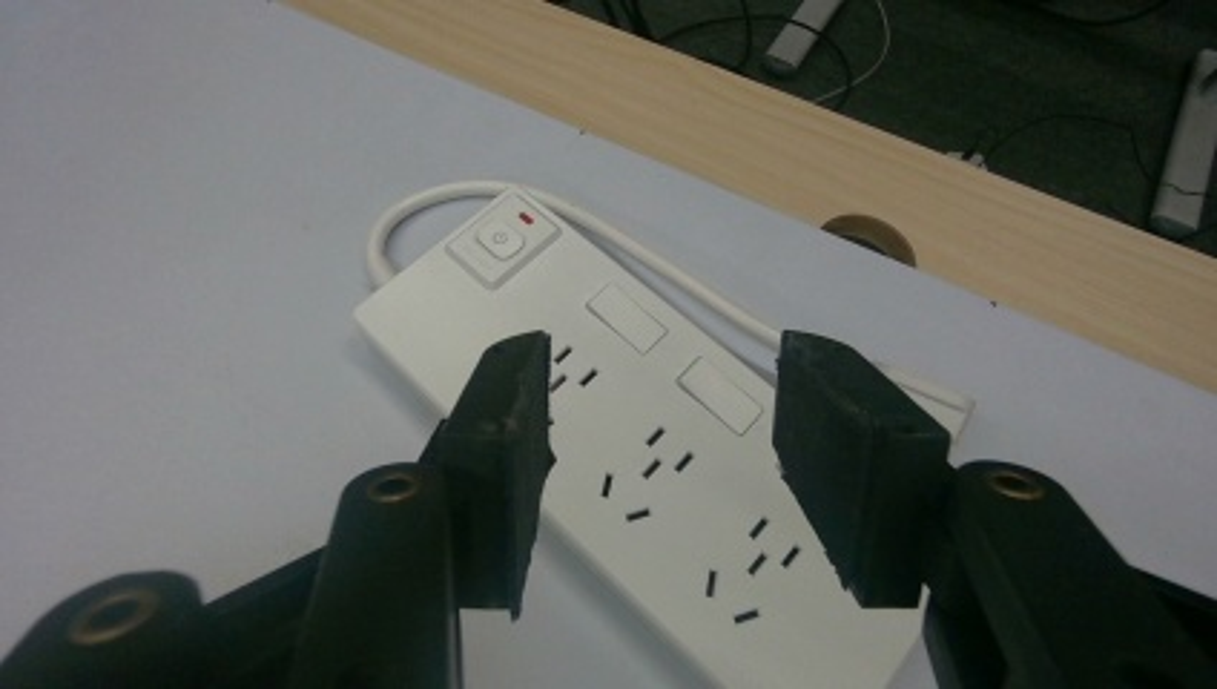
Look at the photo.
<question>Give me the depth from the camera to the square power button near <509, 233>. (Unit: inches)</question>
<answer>approximately 9.6 in</answer>
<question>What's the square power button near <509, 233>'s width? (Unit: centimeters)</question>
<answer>approximately 3.7 cm</answer>
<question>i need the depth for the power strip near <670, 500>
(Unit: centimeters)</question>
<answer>approximately 20.0 cm</answer>
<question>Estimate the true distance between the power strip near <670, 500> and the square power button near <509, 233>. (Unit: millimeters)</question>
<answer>approximately 118 mm</answer>
